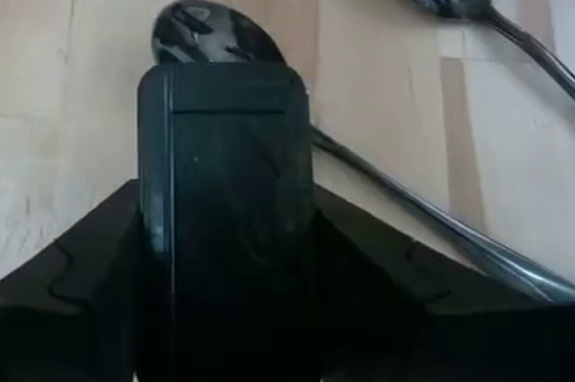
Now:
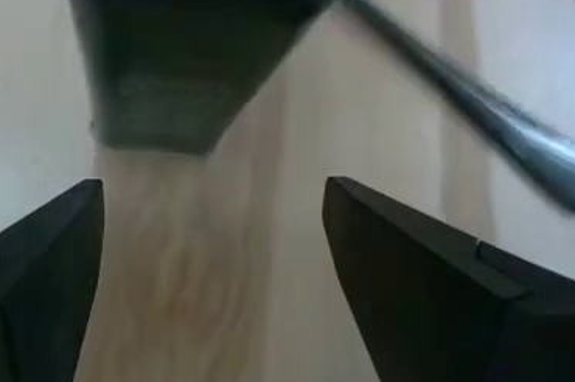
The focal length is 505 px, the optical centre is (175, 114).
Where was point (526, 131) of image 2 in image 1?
[528, 273]
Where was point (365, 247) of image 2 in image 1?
on the gripper
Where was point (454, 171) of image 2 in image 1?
hidden
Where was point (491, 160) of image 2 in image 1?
hidden
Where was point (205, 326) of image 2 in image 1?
out of view
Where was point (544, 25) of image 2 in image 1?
[541, 169]
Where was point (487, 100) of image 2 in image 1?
[493, 248]
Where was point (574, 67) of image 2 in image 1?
[569, 205]
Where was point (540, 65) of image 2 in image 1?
[538, 208]
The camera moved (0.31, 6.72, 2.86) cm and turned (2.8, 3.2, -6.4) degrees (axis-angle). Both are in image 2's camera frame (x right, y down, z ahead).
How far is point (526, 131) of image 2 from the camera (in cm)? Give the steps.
Same point in image 1: (528, 273)
Lens distortion: small
With the camera's turn undone = (528, 273) rotated by (-2.8, -3.2, 6.4) degrees = (473, 331)
Shift in y = 331 - 131 = 200 px
Pixels from centre = 331 - 114 = 217 px
Depth = (focal length * move down - pixels from centre * move ahead) / shift = (505 * 6.72 - 217 * 2.86) / 200 = (3393.6 - 620.62) / 200 = 2772.98 / 200 = 13.9 cm
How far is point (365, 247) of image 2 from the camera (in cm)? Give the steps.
Same point in image 1: it moves with the camera, so can't triangulate
Estimated depth ≈ 8.8 cm
